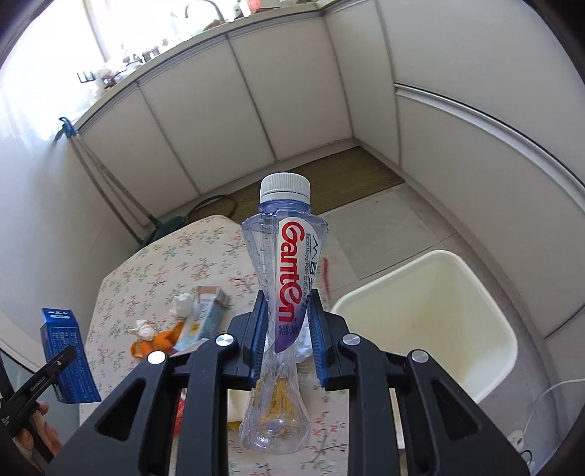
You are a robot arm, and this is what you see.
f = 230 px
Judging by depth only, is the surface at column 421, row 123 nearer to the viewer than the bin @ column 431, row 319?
No

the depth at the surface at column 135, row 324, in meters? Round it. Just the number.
0.37

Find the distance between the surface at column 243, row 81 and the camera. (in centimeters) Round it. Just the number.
72

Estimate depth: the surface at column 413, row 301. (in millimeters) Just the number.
334

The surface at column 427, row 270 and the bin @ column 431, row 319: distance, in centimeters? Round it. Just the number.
14

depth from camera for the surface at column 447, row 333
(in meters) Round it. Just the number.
0.31

